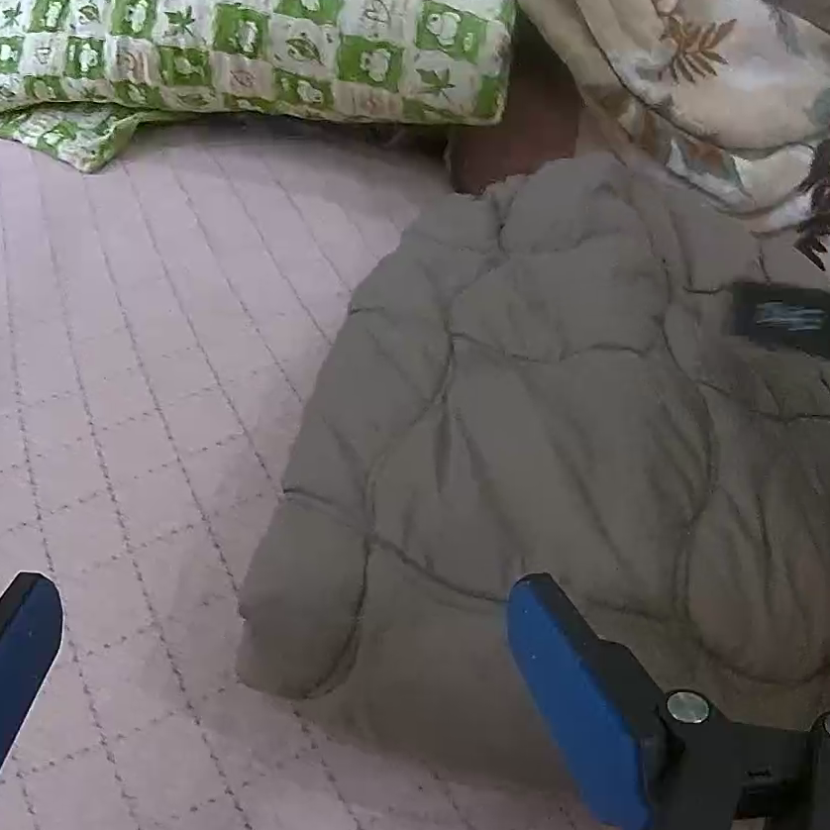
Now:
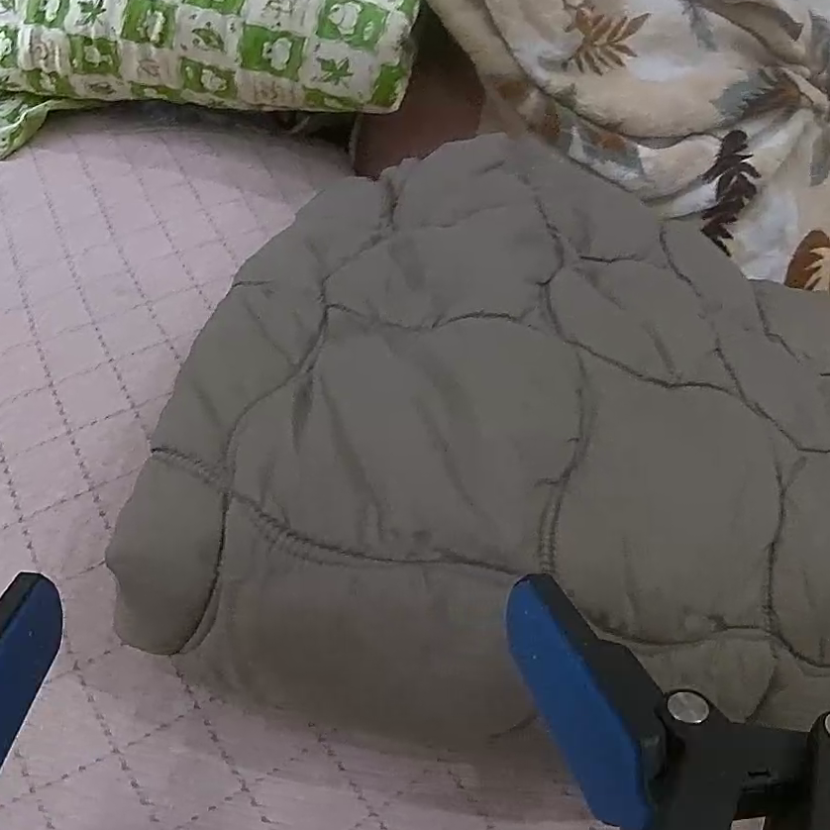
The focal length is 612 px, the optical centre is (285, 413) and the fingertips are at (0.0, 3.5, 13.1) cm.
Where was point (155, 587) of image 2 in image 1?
[290, 633]
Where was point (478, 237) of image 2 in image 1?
[595, 264]
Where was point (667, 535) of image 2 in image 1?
[786, 574]
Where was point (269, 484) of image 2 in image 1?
[412, 529]
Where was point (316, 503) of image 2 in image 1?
[460, 549]
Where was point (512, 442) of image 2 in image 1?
[648, 483]
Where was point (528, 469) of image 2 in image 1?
[664, 513]
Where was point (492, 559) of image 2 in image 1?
[633, 604]
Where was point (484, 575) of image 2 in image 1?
[625, 621]
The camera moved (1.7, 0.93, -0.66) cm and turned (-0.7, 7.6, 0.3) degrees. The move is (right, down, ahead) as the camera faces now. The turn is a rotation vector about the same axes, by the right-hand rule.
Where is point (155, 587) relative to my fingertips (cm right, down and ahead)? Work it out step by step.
Same point in image 1: (290, 633)
Lens distortion: too large to triangulate
Depth by eye ≈ 16.5 cm
Right of the camera ≈ -3.6 cm
Down from the camera ≈ 4.9 cm
From the fingertips = (right, down, depth) - fingertips = (-3.6, 4.9, 16.5) - (0.0, 3.5, 13.1) = (-3.6, 1.4, 3.4) cm
If I closed now, would that point be between the fingertips? no
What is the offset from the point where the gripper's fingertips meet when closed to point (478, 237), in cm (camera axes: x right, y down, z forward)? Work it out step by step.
Same point in image 1: (595, 264)
Lens distortion: too large to triangulate
Depth by eye ≈ 24.6 cm
Right of the camera ≈ 8.3 cm
Down from the camera ≈ -7.6 cm
From the fingertips = (right, down, depth) - fingertips = (8.3, -7.6, 24.6) - (0.0, 3.5, 13.1) = (8.3, -11.1, 11.5) cm
If I closed now, would that point be between the fingertips? no
